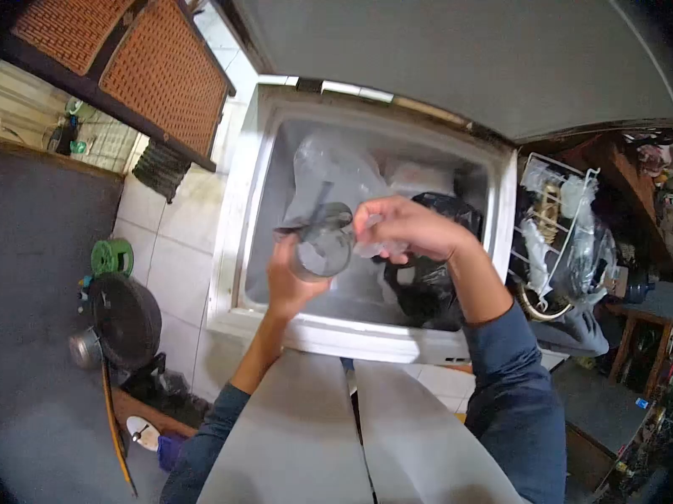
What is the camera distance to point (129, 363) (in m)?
1.012

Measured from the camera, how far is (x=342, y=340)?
0.417 meters

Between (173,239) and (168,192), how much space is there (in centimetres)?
26.9

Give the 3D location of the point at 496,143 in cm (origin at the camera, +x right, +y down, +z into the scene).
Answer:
(33.0, -22.8, 42.6)

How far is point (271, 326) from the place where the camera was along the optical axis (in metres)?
0.360

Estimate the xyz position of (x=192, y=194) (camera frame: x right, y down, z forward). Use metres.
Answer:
(-0.756, -0.310, 1.188)

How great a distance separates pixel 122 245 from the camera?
1137 millimetres

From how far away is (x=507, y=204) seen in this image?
0.438 meters

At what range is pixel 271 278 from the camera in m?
0.372

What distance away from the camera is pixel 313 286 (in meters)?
0.375

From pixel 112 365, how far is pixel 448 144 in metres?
1.817

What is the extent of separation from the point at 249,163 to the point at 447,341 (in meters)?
0.487

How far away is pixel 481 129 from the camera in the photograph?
0.418 meters

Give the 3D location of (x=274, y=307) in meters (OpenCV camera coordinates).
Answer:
(-0.091, 0.082, 0.368)

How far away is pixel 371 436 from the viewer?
0.188 m

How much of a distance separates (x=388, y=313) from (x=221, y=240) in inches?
15.52
